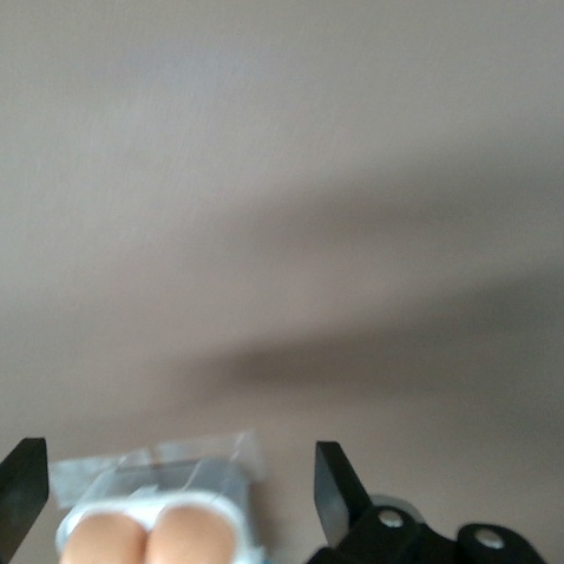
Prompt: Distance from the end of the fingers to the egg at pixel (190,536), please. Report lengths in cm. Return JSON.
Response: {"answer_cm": 7.8}

